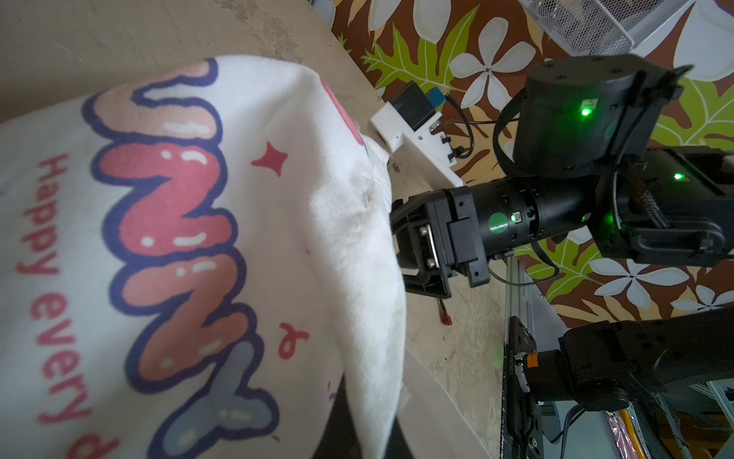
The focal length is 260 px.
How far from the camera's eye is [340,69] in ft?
1.599

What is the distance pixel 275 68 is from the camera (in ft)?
0.385

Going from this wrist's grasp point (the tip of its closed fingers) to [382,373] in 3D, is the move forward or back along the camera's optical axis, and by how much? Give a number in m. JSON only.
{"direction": "back", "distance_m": 0.020}

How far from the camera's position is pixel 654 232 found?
16.0cm

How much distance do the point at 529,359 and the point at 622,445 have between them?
394 mm

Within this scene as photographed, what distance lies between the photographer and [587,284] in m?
0.597

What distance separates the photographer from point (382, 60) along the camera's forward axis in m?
0.591

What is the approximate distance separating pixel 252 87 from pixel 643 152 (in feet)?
0.751

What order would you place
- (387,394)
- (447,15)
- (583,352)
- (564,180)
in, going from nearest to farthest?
(387,394) → (564,180) → (583,352) → (447,15)

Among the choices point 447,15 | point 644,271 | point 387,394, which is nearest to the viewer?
point 387,394

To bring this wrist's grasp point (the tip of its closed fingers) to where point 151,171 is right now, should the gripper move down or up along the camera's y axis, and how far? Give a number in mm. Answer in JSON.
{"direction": "up", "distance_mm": 68}

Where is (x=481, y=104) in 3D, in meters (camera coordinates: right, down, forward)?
(0.245, -0.236, 0.536)

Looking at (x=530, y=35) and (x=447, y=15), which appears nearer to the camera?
(x=530, y=35)

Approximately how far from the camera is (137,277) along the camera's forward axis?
3.40 inches

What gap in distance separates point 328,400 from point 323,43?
0.554m

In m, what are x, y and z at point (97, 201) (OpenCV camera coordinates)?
(-0.084, -0.007, 0.081)

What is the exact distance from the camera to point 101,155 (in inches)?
3.29

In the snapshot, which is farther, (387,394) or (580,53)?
(580,53)

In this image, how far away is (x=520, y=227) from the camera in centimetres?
19.1

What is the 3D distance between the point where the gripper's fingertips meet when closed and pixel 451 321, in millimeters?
301

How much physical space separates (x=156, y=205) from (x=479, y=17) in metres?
0.598

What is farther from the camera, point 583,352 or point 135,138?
point 583,352

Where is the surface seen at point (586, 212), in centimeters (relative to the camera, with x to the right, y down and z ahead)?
(16.6, -0.9, 19.1)

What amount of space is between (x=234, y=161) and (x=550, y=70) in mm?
191

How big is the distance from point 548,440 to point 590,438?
18.7 cm

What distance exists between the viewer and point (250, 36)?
35.6 cm

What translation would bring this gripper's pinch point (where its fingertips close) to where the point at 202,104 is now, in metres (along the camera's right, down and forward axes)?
(-0.064, -0.095, 0.006)
